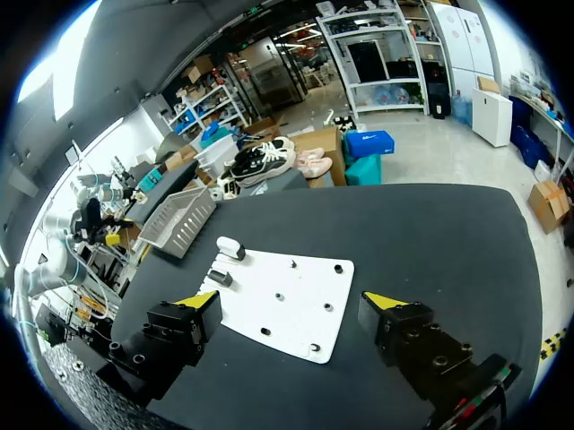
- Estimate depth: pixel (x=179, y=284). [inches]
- The camera is 16.4 in from pixel (x=179, y=284).
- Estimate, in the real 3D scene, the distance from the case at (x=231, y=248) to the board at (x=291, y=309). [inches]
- Straight line: 6.4 in.
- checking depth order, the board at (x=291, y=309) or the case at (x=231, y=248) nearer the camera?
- The board is nearer.
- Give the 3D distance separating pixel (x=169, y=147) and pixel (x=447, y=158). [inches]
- About 185.1 in apart.
